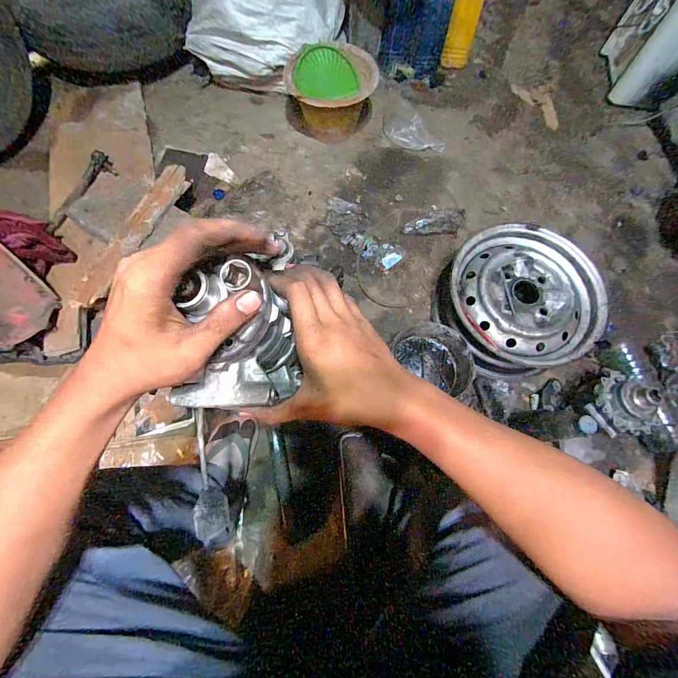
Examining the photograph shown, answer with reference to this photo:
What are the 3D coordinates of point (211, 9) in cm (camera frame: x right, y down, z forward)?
(-34.4, -89.0, 92.0)

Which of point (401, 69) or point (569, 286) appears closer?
point (569, 286)

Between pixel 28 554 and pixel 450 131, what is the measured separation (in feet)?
4.200

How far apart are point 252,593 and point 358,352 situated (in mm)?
650

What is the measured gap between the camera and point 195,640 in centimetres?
34.6

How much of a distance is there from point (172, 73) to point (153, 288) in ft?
4.271

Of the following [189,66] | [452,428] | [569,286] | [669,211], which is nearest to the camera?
[452,428]

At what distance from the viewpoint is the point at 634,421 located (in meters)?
0.671

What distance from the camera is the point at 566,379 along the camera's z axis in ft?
2.670

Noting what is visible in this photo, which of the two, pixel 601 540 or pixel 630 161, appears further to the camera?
pixel 630 161

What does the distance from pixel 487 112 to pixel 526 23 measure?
1.500ft

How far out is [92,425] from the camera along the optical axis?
229mm

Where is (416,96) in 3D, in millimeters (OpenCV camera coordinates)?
(257, -796, 1105)

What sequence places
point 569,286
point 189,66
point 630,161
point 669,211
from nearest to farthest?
point 569,286 < point 669,211 < point 630,161 < point 189,66

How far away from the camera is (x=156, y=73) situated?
1.101 meters

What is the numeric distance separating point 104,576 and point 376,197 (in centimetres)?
98.1

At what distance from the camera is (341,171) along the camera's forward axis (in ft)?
3.326

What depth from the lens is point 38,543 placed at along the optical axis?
0.721ft

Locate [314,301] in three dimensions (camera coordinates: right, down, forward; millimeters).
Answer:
(-19, -31, 274)

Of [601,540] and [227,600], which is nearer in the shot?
[601,540]

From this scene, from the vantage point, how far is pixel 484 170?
3.399 feet

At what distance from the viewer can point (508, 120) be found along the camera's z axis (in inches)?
42.55

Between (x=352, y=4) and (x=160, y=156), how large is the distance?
72.2 cm
